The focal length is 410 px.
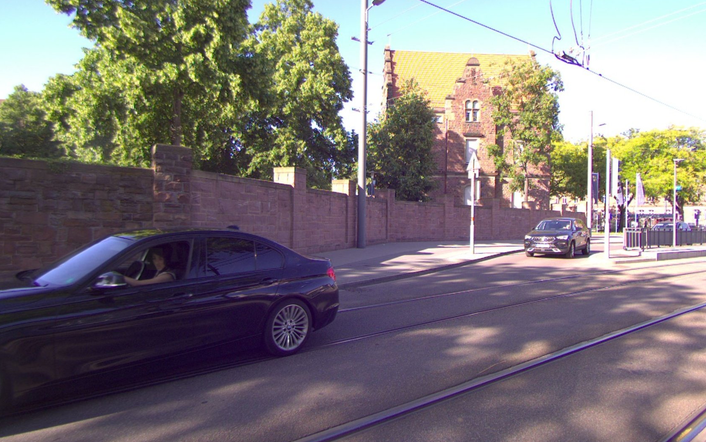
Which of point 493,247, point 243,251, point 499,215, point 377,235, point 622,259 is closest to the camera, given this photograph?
point 243,251

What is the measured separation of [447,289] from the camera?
8643 mm

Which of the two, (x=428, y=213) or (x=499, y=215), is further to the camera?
(x=499, y=215)

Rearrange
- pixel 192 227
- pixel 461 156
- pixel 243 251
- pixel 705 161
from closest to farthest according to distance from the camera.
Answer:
pixel 243 251
pixel 192 227
pixel 461 156
pixel 705 161

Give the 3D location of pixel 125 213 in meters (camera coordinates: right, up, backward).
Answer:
(-4.65, 0.15, -8.63)

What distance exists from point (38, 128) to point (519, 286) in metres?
70.6

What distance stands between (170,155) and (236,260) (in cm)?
535

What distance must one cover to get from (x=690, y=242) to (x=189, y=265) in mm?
26176

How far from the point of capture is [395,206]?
71.4ft

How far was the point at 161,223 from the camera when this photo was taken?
8955mm

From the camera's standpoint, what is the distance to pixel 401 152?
25765 millimetres

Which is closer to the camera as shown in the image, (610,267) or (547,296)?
(547,296)

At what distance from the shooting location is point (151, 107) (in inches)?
689

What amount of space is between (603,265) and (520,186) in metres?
27.6

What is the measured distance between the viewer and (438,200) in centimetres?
2388

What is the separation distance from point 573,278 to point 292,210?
8.12 m

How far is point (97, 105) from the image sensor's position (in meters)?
15.4

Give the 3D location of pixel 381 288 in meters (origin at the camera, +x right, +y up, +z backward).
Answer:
(0.60, -1.38, -8.86)

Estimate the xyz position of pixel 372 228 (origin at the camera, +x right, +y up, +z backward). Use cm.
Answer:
(94, -36, -1962)

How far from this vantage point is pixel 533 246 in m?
16.8

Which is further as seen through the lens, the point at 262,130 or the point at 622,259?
the point at 262,130

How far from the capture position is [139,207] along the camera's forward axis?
878 cm

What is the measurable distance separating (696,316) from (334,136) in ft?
90.5
